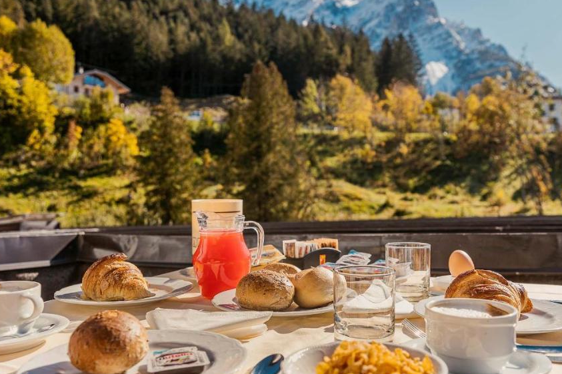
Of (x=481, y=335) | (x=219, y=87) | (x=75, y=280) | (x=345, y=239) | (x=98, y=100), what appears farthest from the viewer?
(x=219, y=87)

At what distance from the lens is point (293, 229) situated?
110 inches

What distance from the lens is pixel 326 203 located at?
22.8 metres

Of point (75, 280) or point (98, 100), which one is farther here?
point (98, 100)

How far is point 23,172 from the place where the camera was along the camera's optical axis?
885 inches

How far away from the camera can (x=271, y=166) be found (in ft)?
52.5

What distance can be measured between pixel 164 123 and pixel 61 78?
17120 mm

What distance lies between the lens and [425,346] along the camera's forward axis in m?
0.76

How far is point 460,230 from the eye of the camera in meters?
2.49

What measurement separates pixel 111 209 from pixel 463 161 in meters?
17.2

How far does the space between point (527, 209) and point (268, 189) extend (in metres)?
12.6

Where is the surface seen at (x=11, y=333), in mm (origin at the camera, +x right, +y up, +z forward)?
(-437, -239, 848)

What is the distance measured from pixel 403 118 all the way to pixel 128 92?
20142mm

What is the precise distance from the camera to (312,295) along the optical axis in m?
1.03

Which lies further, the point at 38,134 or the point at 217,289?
the point at 38,134

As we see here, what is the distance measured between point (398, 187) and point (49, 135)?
17233 mm

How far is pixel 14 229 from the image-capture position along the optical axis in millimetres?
7668

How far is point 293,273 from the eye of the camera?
1.12 metres

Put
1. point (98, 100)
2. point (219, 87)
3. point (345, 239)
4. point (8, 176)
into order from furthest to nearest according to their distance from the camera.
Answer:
1. point (219, 87)
2. point (98, 100)
3. point (8, 176)
4. point (345, 239)

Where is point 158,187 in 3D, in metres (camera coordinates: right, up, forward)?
(-3.80, 0.00, 15.85)

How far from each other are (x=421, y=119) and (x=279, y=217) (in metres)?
15.7

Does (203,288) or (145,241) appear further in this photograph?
(145,241)

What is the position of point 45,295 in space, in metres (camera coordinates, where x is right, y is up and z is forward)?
(-0.99, -0.45, 2.18)
